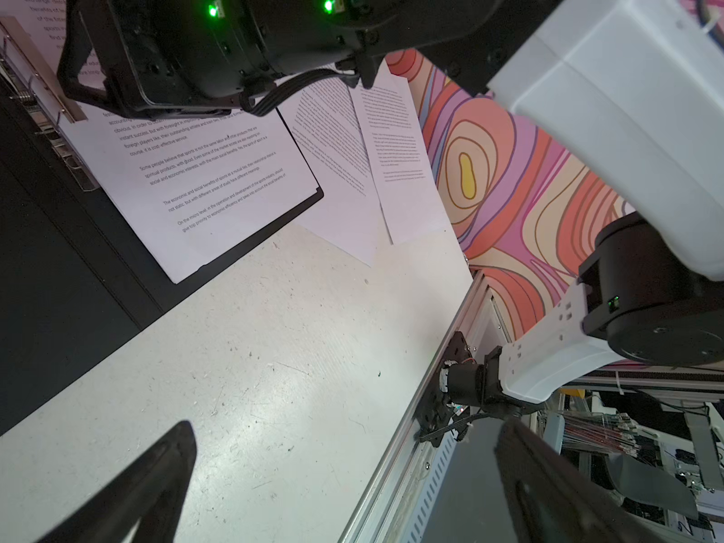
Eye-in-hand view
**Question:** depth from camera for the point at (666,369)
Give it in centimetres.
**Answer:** approximately 64.5 centimetres

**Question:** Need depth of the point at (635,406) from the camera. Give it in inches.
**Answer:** approximately 32.7 inches

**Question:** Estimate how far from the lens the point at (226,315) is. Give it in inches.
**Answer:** approximately 11.2 inches

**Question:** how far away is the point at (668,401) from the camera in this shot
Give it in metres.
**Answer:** approximately 0.641 metres

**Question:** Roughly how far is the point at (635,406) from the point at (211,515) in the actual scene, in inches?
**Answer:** approximately 40.1 inches

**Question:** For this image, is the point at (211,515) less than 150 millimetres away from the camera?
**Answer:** no

